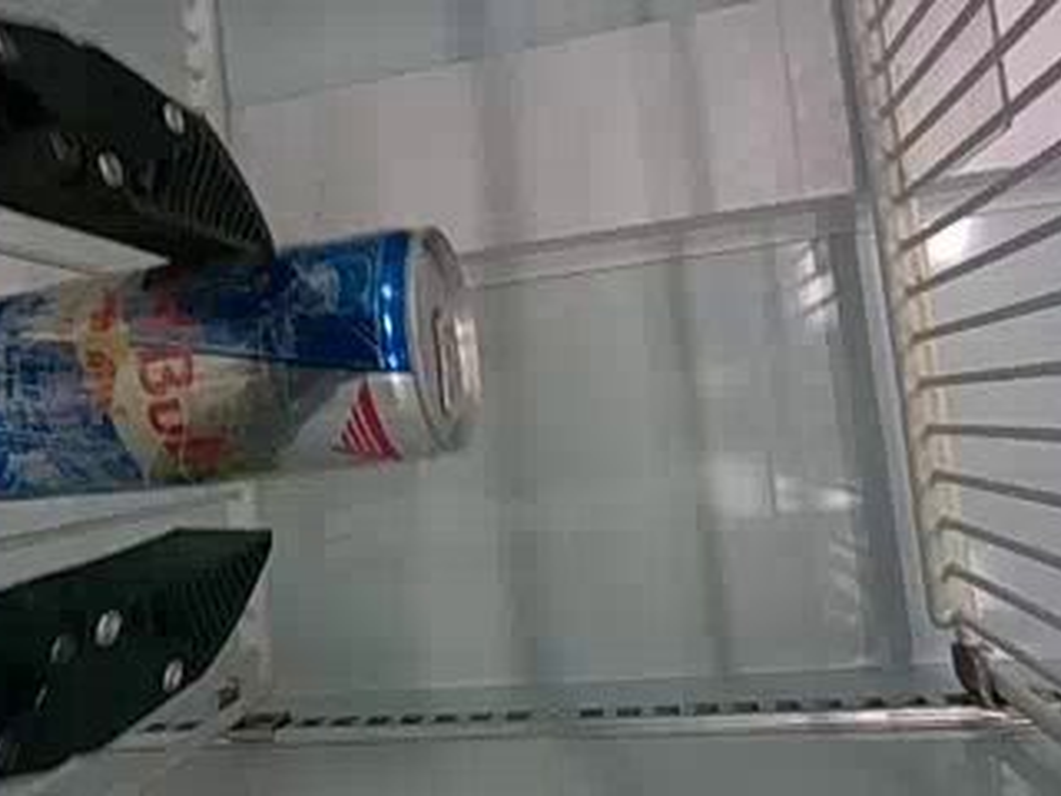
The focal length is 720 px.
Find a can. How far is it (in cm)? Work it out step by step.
Pixel: (230, 369)
Endpoints: (176, 266), (201, 484)
Apparent span = √((201 − 176)² + (484 − 266)²) = 219 px
Physical span ≈ 4.8 cm
Distance from the camera = focal length × physical span / apparent span = 720 × 4.8 / 219 = 15.8 cm
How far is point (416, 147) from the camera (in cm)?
31.4
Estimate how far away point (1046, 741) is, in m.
0.223
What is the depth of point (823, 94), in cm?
28.1
